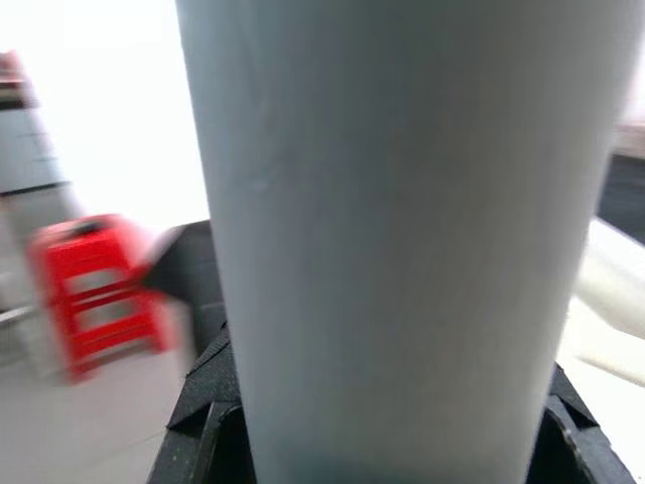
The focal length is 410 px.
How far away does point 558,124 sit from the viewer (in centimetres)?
4.2

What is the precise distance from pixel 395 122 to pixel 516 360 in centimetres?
3.6

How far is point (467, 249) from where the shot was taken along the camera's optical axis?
0.045 metres

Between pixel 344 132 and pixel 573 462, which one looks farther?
pixel 573 462

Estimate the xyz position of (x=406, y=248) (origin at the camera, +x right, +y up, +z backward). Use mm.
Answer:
(9, -1, -45)

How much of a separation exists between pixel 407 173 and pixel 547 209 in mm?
18

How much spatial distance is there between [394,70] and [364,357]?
0.033 meters

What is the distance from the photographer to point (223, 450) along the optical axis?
61mm

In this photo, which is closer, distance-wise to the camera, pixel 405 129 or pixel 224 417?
pixel 405 129

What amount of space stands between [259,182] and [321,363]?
0.024 m

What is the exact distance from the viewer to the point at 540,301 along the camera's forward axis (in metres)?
0.051

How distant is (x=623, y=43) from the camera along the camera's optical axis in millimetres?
41

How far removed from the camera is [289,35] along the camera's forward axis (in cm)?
3.8

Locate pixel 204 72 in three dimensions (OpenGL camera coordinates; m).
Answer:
(-0.013, 0.018, -0.045)

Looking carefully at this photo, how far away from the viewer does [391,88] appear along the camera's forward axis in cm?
3.8

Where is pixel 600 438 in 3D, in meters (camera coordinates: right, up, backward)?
(0.042, -0.031, -0.062)

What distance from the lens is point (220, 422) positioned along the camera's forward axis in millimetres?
62

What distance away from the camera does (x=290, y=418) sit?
0.191 ft

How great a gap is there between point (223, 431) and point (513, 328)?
4.5cm
